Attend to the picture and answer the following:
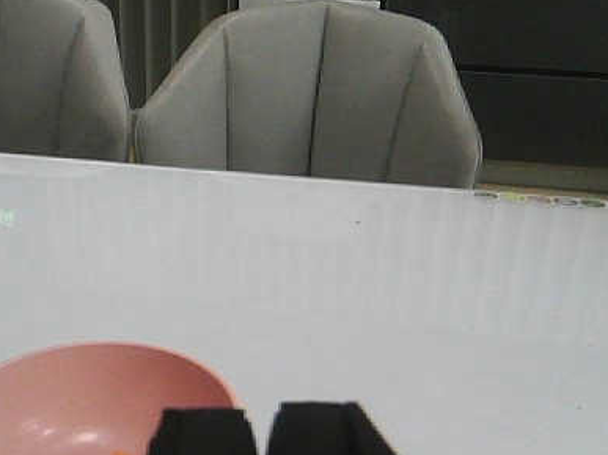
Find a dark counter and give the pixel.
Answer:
(530, 50)

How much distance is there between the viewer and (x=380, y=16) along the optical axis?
1.168 m

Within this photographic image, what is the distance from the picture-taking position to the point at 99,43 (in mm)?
1132

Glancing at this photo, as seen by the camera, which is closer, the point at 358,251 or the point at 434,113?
the point at 358,251

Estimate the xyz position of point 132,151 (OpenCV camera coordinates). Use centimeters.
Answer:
(-24.4, -10.9, 109.2)

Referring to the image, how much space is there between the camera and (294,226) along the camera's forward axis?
74.2 centimetres

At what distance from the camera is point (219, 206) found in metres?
0.784

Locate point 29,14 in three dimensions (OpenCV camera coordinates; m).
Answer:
(-0.419, -0.324, 1.167)

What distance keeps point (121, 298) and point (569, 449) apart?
0.322 meters

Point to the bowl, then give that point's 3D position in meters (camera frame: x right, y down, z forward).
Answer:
(29, 427), at (-0.137, 0.100, 0.374)

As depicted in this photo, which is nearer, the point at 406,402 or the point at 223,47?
the point at 406,402

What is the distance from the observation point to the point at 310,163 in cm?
118.2

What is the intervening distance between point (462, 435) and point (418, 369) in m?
0.072

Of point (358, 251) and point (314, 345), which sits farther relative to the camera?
point (358, 251)

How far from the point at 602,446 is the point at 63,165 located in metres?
0.645

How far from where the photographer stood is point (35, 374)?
0.382m

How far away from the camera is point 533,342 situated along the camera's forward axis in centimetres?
56.4

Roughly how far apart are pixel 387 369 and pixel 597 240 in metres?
0.350

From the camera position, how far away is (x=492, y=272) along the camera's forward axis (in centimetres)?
67.7
